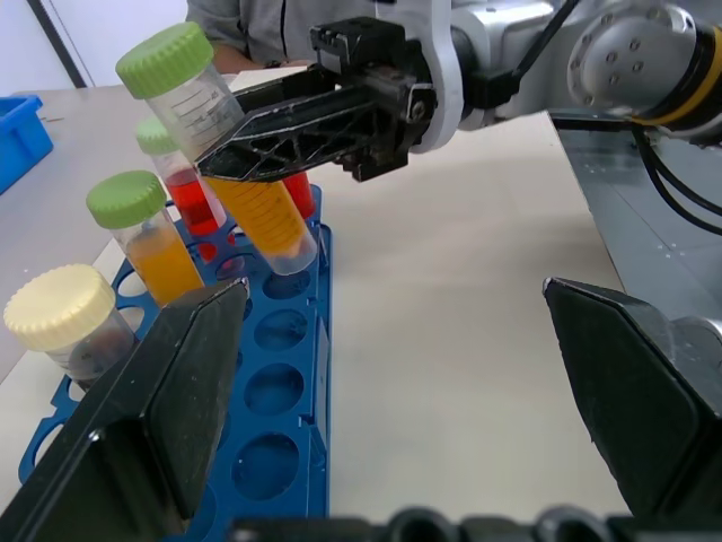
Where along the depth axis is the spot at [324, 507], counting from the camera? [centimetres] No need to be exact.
About 20 cm.

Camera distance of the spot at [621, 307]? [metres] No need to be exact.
Depth: 0.08 m.

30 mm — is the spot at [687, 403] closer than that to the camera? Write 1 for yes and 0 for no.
0

